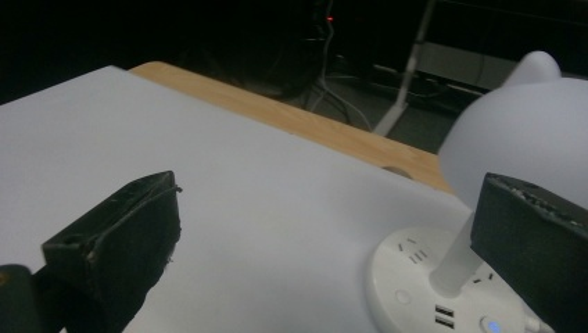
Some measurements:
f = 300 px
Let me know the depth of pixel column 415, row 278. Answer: roughly 0.243 metres
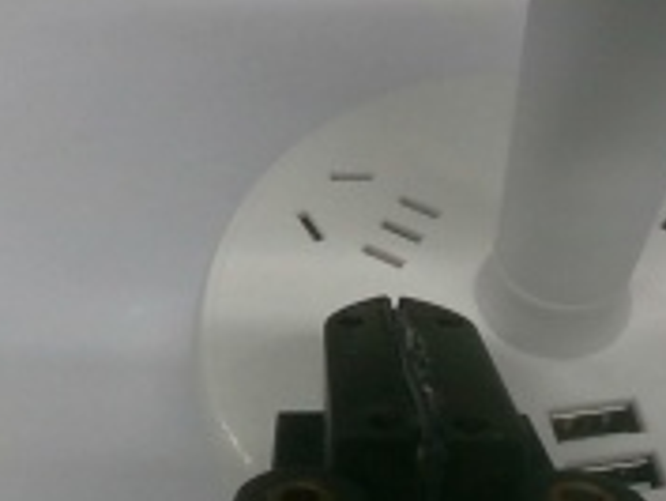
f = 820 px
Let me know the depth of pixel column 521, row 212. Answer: roughly 0.116 metres
